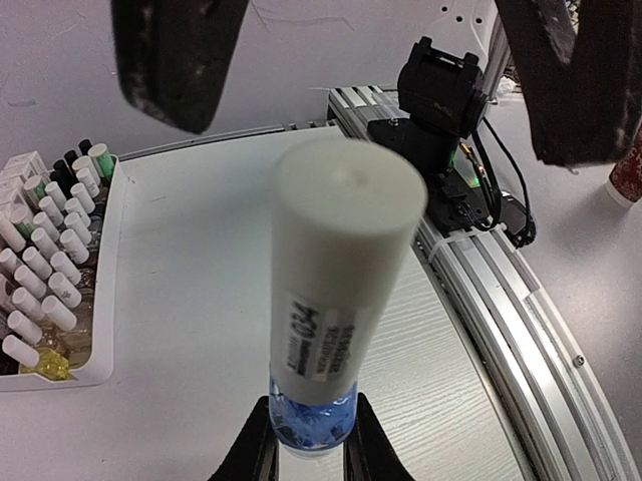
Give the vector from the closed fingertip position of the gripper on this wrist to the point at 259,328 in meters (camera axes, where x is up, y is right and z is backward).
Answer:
(-0.025, -0.043, -0.181)

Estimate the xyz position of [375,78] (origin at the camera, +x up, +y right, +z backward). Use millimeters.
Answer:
(244, 101, -492)

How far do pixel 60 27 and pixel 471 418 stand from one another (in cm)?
58.6

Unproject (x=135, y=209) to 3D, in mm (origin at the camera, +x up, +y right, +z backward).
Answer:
(28, -199, -352)

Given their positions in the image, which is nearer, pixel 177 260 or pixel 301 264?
pixel 301 264

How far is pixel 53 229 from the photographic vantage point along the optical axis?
26.3 cm

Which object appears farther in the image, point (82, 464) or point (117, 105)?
point (117, 105)

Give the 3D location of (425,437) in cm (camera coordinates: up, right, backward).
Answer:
(-15.4, 8.6, -21.8)

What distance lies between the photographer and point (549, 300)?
0.281 metres

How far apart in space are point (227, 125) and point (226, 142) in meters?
0.053

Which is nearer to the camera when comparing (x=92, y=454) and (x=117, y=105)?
(x=92, y=454)

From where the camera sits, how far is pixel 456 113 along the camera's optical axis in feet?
0.914

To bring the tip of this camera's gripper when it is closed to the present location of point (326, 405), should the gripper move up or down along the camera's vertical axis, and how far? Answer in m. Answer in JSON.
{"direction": "up", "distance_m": 0.019}

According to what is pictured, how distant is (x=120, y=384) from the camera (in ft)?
0.756

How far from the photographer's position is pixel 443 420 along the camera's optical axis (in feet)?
0.741

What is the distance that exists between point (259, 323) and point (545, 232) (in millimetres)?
338

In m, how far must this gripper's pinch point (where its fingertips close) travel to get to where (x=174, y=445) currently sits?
0.183

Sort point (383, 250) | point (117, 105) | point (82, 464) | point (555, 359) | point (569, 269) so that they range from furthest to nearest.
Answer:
point (117, 105), point (569, 269), point (555, 359), point (82, 464), point (383, 250)

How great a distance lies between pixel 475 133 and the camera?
0.991ft

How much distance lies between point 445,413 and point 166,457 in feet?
0.707

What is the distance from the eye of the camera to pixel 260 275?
0.307 meters

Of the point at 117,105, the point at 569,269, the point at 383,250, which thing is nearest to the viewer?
the point at 383,250

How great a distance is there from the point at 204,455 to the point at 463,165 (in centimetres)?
42.6

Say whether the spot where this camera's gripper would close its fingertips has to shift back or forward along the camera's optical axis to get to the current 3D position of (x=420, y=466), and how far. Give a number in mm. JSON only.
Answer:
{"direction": "forward", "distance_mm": 110}

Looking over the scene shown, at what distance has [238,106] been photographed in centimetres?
45.6

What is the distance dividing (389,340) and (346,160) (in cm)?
25.8

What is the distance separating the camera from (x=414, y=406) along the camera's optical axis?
234mm
